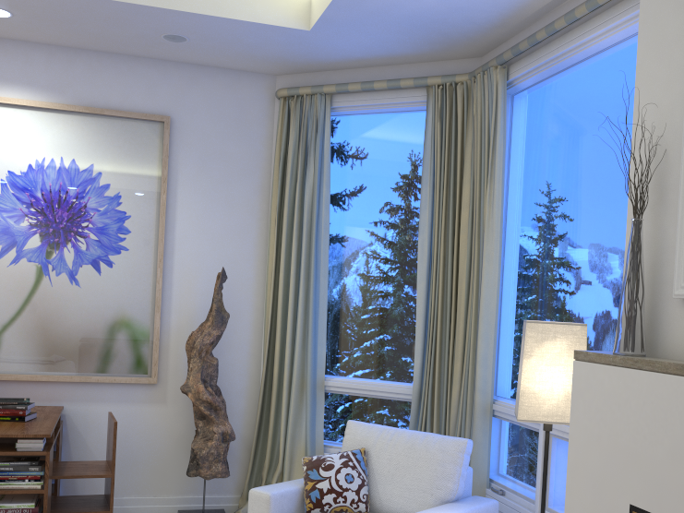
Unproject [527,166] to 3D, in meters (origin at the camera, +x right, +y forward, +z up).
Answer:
(0.85, 3.77, 0.41)

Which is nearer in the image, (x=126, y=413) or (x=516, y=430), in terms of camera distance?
(x=516, y=430)

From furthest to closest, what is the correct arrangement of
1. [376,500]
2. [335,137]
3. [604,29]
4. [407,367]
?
1. [335,137]
2. [407,367]
3. [376,500]
4. [604,29]

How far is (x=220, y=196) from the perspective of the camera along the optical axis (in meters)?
4.63

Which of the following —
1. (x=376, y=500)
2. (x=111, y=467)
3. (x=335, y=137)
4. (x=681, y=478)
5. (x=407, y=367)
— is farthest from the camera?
(x=335, y=137)

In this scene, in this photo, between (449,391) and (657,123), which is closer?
(657,123)

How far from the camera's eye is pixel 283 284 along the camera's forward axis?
4.53 meters

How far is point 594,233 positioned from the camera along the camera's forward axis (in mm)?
3184

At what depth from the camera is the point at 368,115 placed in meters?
4.54

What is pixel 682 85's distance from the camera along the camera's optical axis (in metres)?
2.03

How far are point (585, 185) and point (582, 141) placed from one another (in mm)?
191

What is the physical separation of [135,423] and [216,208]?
1.27 metres

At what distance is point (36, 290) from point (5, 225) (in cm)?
37

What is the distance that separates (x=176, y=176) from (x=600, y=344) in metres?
2.54

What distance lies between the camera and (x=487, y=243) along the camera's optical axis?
3.80 meters

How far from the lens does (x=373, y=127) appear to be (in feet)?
14.8

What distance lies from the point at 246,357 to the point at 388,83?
169 centimetres

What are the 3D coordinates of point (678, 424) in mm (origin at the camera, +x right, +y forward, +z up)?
(747, 1768, -373)

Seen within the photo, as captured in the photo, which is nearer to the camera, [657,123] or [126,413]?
[657,123]

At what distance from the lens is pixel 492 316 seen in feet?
12.3

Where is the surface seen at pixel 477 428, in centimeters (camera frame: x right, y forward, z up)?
(63, 374, -80)

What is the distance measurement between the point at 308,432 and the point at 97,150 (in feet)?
6.18

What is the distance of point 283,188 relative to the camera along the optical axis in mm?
4645
